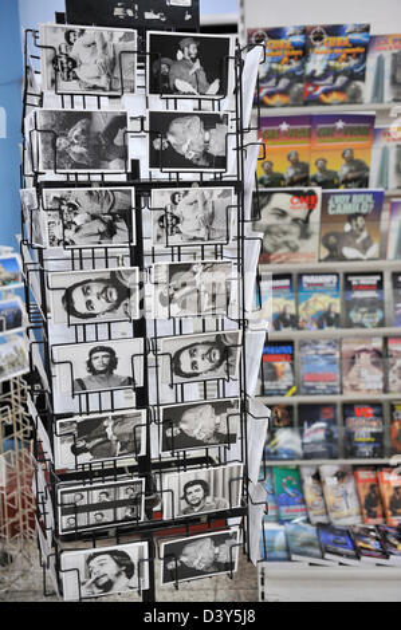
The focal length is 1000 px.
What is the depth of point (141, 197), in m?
1.690
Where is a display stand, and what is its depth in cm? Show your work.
Location: (150, 353)
Opposite edges: (134, 51), (142, 598)
Apparent size = √((142 - 134)² + (598 - 51)²) = 547 px
Actual size ≈ 95.4 cm
Distance from the camera = focal length × actual size / apparent size = 1000 × 95.4 / 547 = 174.4 cm
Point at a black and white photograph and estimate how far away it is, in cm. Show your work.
Location: (87, 60)
Opposite edges: (42, 54), (136, 66)
Apparent size = √((136 - 42)² + (66 - 54)²) = 95 px
Actual size ≈ 15.3 cm
Distance from the camera = focal length × actual size / apparent size = 1000 × 15.3 / 95 = 161.1 cm
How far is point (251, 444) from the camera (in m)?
1.773
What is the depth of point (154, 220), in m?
1.672
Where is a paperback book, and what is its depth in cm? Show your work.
Location: (335, 63)
Opposite edges: (327, 103), (342, 24)
Apparent size = √((342 - 327)² + (103 - 24)²) = 80 px
Actual size ≈ 20.5 cm
Distance from the camera = focal length × actual size / apparent size = 1000 × 20.5 / 80 = 256.2 cm
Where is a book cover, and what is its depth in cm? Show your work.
Location: (280, 65)
Opposite edges: (279, 28), (282, 106)
Apparent size = √((282 - 279)² + (106 - 28)²) = 78 px
Actual size ≈ 20.0 cm
Distance from the camera = focal length × actual size / apparent size = 1000 × 20.0 / 78 = 256.4 cm
